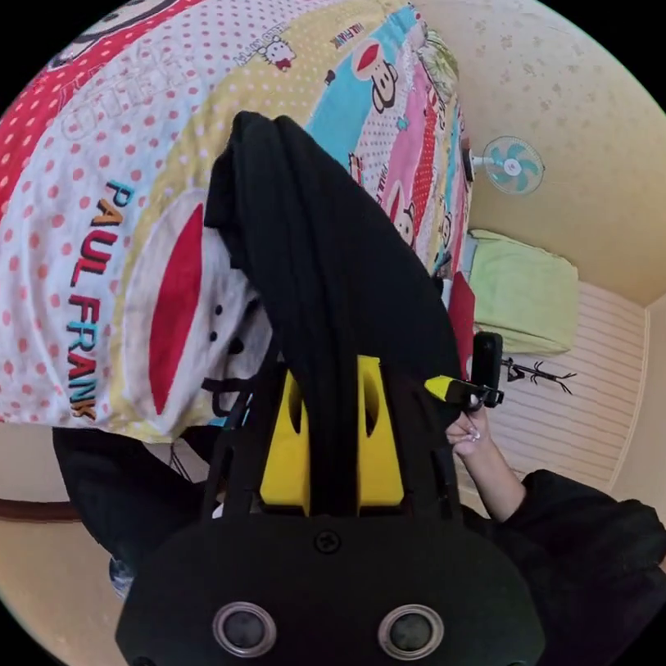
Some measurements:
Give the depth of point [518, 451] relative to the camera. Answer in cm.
roughly 156.4 cm
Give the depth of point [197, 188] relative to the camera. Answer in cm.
roughly 13.2 cm
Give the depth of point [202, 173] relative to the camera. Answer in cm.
roughly 13.2 cm
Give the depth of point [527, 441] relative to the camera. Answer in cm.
roughly 153.3 cm
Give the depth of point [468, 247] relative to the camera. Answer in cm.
roughly 164.4 cm
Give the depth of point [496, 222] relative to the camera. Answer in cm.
roughly 147.0 cm
